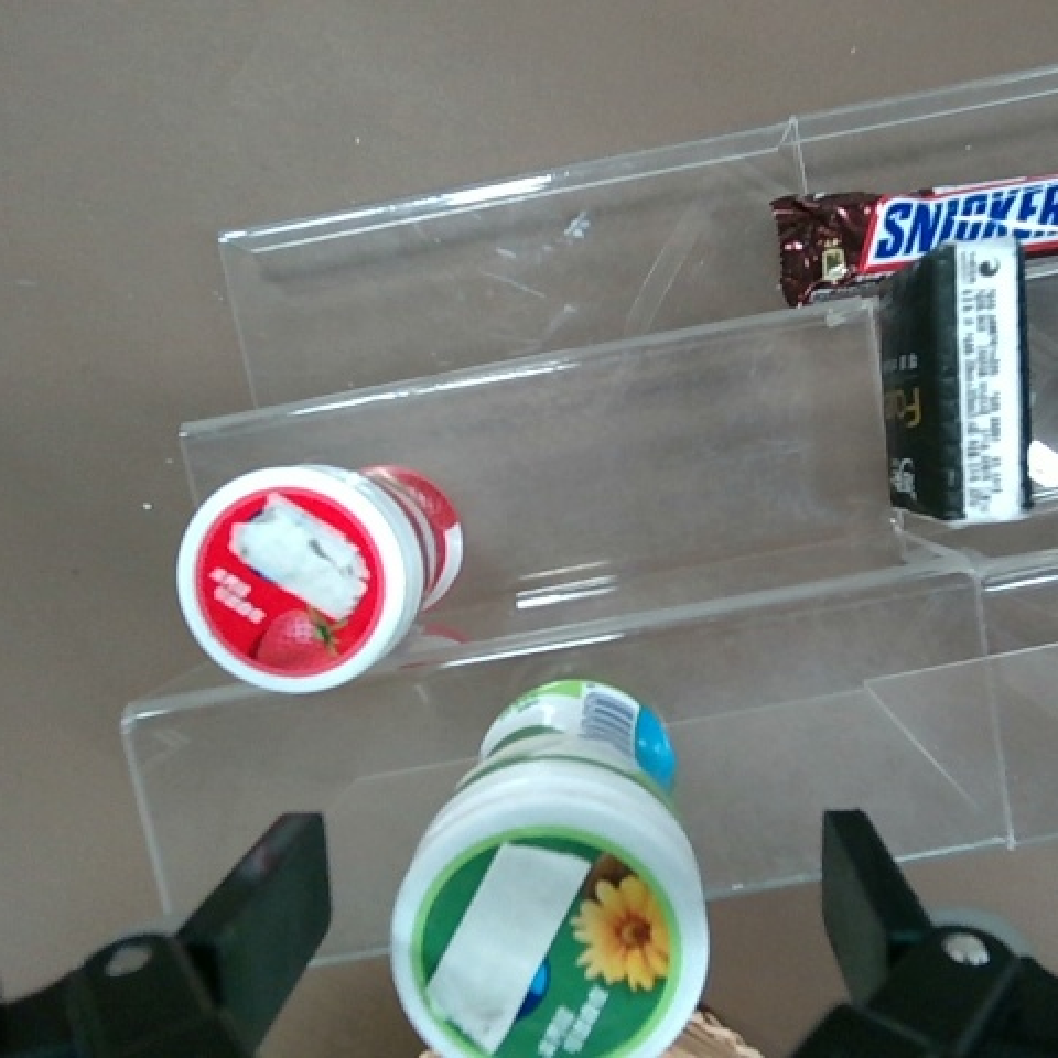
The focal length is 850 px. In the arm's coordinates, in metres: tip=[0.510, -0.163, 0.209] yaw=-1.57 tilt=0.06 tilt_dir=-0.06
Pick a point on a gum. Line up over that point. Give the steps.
Gum: pixel (554, 926)
Spot straight below the gripper: (578, 821)
Error right in the image ~ -0.003 m
Error up in the image ~ -0.012 m
Image right, in the arm's axes = (cos(yaw), sin(yaw)) = (cos(-1.57), sin(-1.57)) = (0.001, -1.000)
Image up, in the arm's axes = (-sin(yaw), cos(yaw)) = (1.000, 0.001)
Move = error right * image right + error up * image up = -0.003 * (0.001, -1.000) + (-0.012) * (1.000, 0.001) = (-0.012, 0.003) m
Target = tip + move = (0.510, -0.163) + (-0.012, 0.003) = (0.498, -0.160) m
Distance to move = sqrt((-0.012)**2 + 0.003**2) = 0.012 m
Lined up before the move (within 0.02 m)? 0.012 < 0.02, so yes
